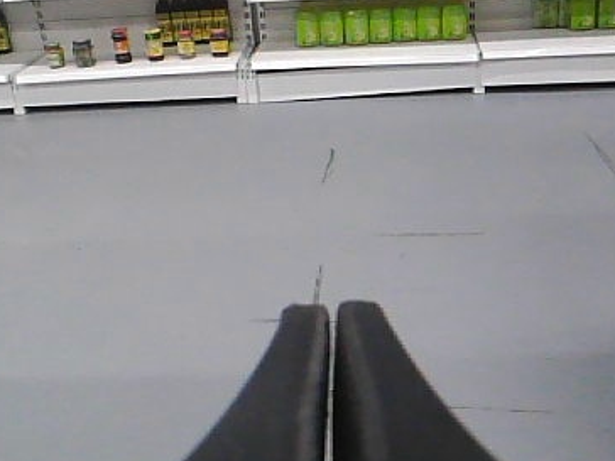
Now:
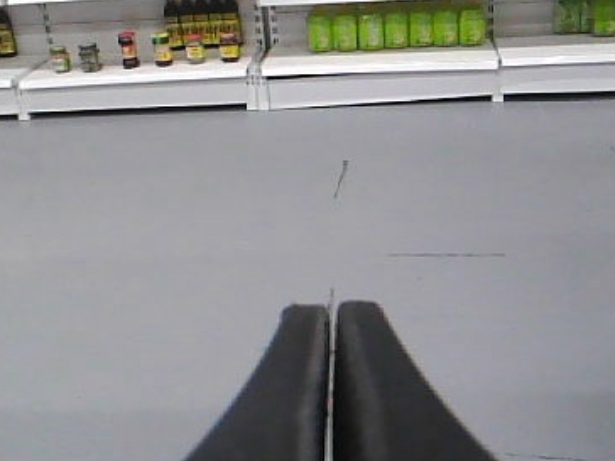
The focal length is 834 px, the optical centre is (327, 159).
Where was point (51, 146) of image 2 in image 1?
[47, 138]
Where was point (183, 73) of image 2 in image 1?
[175, 68]
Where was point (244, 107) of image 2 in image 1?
[234, 100]
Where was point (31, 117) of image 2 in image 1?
[26, 111]
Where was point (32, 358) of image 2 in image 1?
[37, 331]
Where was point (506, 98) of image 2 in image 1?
[487, 90]
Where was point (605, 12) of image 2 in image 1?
[582, 7]
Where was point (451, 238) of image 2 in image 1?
[434, 219]
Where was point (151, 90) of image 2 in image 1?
[144, 84]
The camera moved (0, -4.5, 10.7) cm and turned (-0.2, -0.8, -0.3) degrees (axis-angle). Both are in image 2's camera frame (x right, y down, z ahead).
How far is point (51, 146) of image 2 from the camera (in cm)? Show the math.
Same point in image 1: (47, 138)
Lens distortion: small
With the camera's turn undone = (47, 138) rotated by (0.2, 0.8, 0.3) degrees = (60, 134)
Shift in y = 134 - 146 = -12 px
Pixels from centre = 134 - 159 = -25 px
Depth = (focal length · move down - pixels from centre · move ahead) / shift = (834 · (-4.5) - (-25) · 10.7) / (-12) = (-3753 - (-267.5)) / (-12) = -3485.5 / (-12) = 290.5 cm
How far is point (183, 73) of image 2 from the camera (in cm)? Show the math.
Same point in image 1: (175, 68)
Lens distortion: small
With the camera's turn undone = (175, 68) rotated by (0.2, 0.8, 0.3) degrees = (187, 65)
Shift in y = 65 - 73 = -8 px, too small to triangulate
Estimated depth ≈ 314.9 cm
